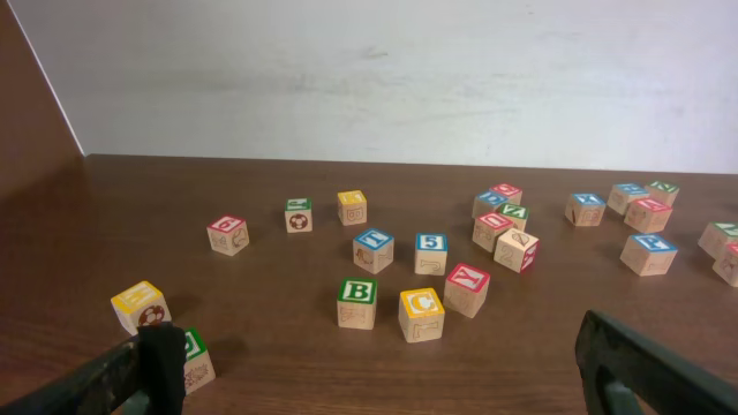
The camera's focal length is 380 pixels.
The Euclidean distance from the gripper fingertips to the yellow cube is 28 cm.
